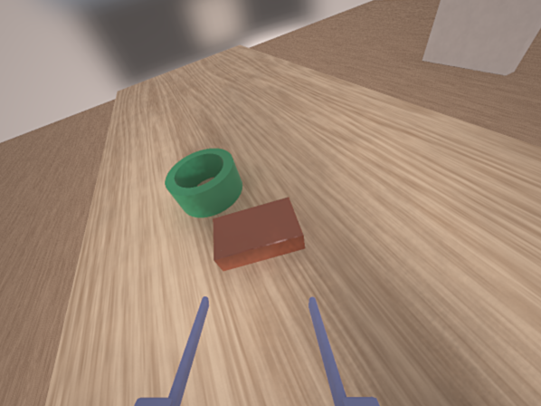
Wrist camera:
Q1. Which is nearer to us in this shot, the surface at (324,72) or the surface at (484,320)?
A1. The surface at (484,320).

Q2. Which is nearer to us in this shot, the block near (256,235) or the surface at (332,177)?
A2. The block near (256,235).

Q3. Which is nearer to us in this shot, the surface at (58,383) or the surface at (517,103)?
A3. The surface at (58,383).

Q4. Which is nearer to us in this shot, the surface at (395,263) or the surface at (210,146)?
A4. The surface at (395,263).

